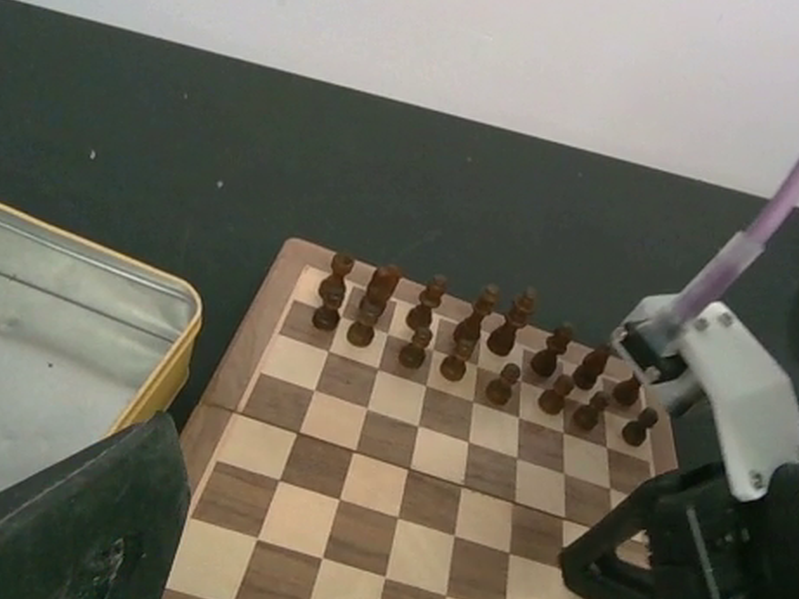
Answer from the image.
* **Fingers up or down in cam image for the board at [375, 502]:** Down
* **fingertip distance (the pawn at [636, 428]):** 36.5 cm
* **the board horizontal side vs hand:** Left
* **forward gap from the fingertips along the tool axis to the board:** 17.4 cm
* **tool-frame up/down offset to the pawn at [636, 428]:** Down 23.2 cm
